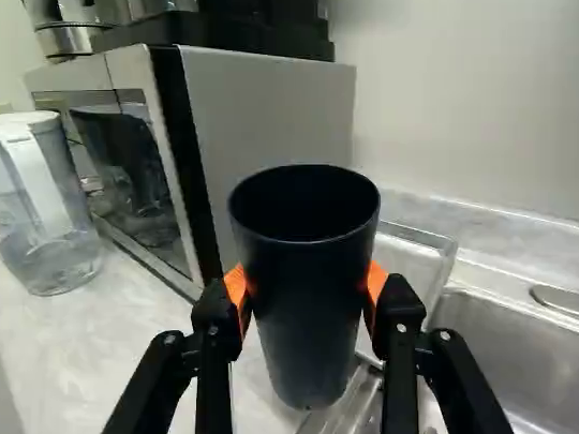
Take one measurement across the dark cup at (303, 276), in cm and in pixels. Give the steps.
Actual span ≈ 16.5 cm
Edge pixels: (303, 165), (303, 407)
Apparent span = 407 − 165 = 242 px
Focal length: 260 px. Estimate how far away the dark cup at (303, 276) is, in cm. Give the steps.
Distance from the camera = focal length × actual span / apparent span = 260 × 16.5 / 242 = 17.7 cm
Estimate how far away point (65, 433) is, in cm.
23.4
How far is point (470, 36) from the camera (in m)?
0.41
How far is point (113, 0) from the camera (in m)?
0.39
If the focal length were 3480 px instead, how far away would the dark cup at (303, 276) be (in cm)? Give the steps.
Distance from the camera = focal length × actual span / apparent span = 3480 × 16.5 / 242 = 237.3 cm
